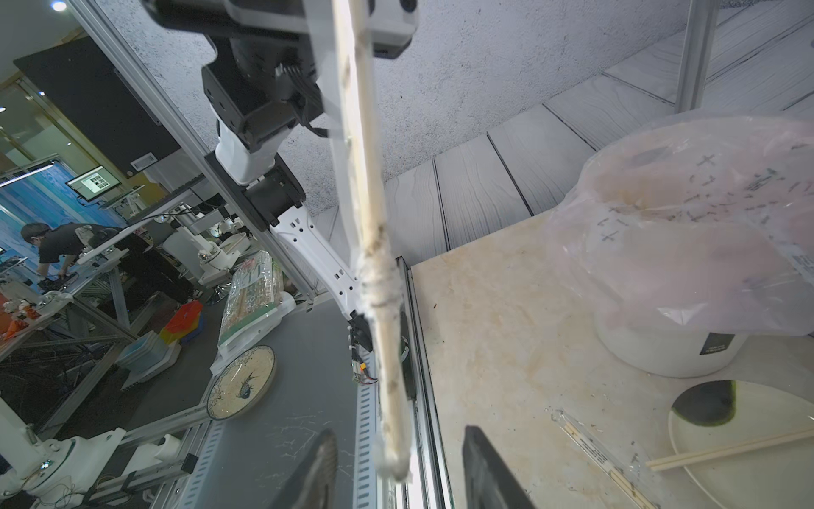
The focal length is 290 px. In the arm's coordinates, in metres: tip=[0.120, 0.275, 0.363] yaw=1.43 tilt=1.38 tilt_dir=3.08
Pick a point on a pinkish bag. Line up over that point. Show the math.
Pinkish bag: at (682, 220)
Spot straight below the gripper: below the image
Offset right in the image ≈ 0.209 m
Offset up in the image ≈ 0.171 m
Image right, in the arm's axes = (cos(yaw), sin(yaw)) = (cos(1.43), sin(1.43)) = (0.140, 0.990)
Image up, in the arm's axes = (-sin(yaw), cos(yaw)) = (-0.990, 0.140)
Move = offset right × image right + offset up × image up = 0.209 × (0.140, 0.990) + 0.171 × (-0.990, 0.140) = (-0.140, 0.231) m
Target = tip + move = (0.120, 0.275) + (-0.140, 0.231) = (-0.020, 0.506) m
Distance to move = √((-0.140)² + 0.231²) = 0.270 m
Lined up to begin with (within 0.02 m)? 0.270 ≥ 0.02, so no
